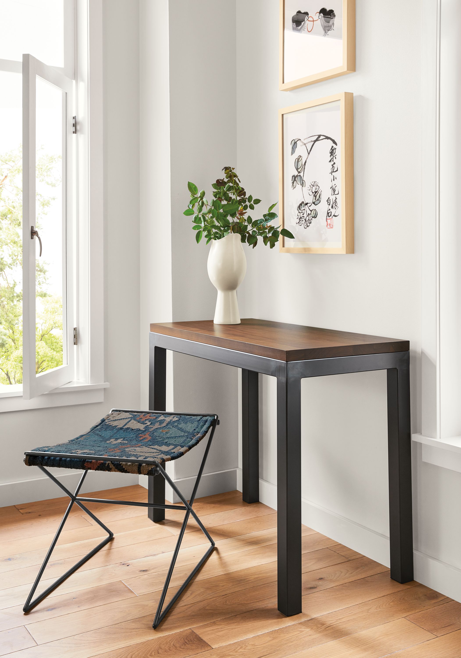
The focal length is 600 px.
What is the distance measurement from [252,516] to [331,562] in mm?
516

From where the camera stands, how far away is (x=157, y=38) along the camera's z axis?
9.33ft

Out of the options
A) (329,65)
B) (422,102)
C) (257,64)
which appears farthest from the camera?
(257,64)

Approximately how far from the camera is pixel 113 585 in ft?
6.75

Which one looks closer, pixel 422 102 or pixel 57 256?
pixel 422 102

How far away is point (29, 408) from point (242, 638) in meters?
1.57

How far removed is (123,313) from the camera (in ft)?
10.1

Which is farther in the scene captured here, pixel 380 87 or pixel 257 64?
pixel 257 64

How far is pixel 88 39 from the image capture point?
288 cm

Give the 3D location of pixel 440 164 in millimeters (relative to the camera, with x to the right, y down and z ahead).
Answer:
(664, -522, 1888)

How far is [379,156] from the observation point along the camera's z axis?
2.12m

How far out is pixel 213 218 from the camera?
2459mm

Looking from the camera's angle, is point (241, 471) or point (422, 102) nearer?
point (422, 102)

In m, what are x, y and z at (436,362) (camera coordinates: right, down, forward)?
(0.66, 0.11, 1.92)

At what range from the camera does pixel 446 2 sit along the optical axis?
186cm

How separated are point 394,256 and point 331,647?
1258mm

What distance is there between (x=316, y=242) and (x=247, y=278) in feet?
1.88

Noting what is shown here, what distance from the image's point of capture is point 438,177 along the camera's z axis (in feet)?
6.19

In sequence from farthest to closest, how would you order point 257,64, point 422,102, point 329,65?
point 257,64 → point 329,65 → point 422,102

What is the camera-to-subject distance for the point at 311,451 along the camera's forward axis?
254cm

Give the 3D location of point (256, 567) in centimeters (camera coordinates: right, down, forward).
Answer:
(9, 88, 218)

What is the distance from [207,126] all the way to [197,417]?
143cm

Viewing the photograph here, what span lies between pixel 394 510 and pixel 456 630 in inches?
15.7
